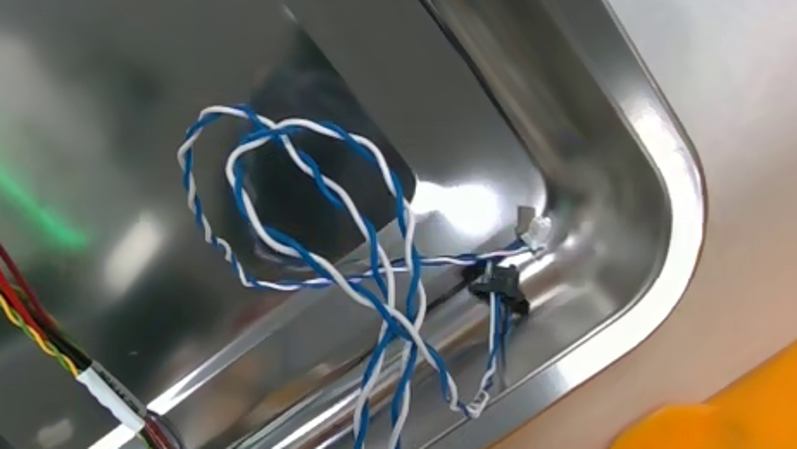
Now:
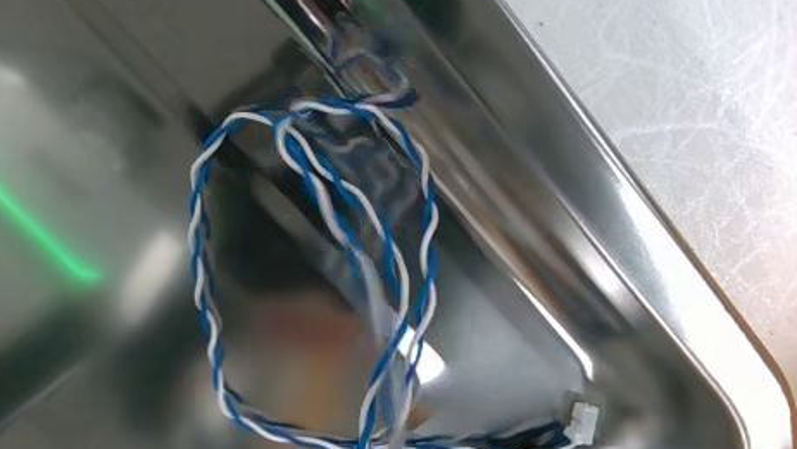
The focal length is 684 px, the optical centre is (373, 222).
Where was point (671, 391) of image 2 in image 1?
[613, 184]
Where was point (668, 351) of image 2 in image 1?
[610, 131]
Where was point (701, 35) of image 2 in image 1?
out of view
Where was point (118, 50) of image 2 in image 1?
out of view
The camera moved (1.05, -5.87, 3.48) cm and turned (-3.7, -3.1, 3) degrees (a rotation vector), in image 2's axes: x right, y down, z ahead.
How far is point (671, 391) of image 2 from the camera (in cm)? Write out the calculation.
Match in image 1: (613, 184)
Lens distortion: small
Without the rotation = (613, 184) rotated by (3.7, 3.1, -3) degrees = (654, 124)
Disparity in y = 124 − 391 = -267 px
Pixels from centre = 124 − 222 = -98 px
Depth = (focal length × move down − pixels from centre × move ahead) / disparity = (684 × (-5.87) − (-98) × 3.48) / (-267) = (-4015.08 − (-341.04)) / (-267) = -3674.04 / (-267) = 13.8 cm
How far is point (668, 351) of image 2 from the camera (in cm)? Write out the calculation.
Match in image 1: (610, 131)
Lens distortion: small
Without the rotation = (610, 131) rotated by (3.7, 3.1, -3) degrees = (649, 70)
Disparity in y = 70 − 351 = -281 px
Pixels from centre = 70 − 222 = -152 px
Depth = (focal length × move down − pixels from centre × move ahead) / disparity = (684 × (-5.87) − (-152) × 3.48) / (-281) = (-4015.08 − (-528.96)) / (-281) = -3486.12 / (-281) = 12.4 cm
